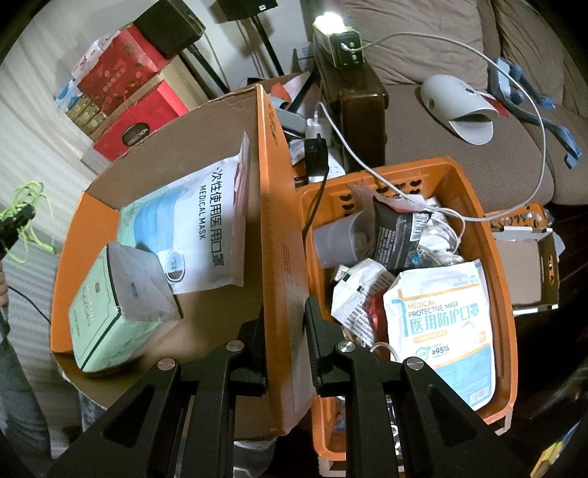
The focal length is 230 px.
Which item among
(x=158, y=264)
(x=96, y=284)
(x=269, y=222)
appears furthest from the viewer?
(x=158, y=264)

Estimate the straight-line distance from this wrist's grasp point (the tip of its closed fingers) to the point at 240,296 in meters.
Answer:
0.071

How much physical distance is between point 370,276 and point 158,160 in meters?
0.277

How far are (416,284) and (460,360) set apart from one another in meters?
0.100

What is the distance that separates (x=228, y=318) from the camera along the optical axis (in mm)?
183

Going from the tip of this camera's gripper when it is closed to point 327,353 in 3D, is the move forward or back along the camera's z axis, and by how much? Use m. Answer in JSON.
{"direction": "back", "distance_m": 0.052}

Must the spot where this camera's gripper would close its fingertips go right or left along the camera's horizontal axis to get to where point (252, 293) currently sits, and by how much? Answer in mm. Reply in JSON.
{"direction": "left", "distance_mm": 31}

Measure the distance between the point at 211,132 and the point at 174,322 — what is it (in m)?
0.192

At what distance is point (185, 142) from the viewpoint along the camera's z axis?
211 millimetres

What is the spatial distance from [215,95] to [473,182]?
3.353 feet

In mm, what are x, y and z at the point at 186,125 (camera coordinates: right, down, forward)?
(-105, -123, 195)

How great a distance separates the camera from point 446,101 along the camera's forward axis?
0.349 m

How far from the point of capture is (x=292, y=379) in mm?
86

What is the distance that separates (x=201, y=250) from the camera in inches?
7.80

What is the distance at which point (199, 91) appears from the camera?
0.711 metres

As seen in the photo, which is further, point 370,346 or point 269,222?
point 370,346

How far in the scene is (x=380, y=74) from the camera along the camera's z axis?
0.476 meters

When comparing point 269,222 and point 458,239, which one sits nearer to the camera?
point 269,222

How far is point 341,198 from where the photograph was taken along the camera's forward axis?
0.290 m

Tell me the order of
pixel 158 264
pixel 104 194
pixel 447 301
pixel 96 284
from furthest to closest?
pixel 104 194, pixel 158 264, pixel 447 301, pixel 96 284

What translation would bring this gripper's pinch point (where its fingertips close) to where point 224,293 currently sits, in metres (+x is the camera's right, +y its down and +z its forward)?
(-0.058, 0.007, 0.062)

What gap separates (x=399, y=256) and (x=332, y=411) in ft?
0.623

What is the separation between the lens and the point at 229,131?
207mm

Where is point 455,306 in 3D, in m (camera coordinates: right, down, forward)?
(0.175, 0.065, 0.183)

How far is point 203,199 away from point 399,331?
226mm

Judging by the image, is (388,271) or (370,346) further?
(388,271)

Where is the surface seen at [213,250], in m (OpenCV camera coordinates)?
(-0.067, 0.005, 0.194)
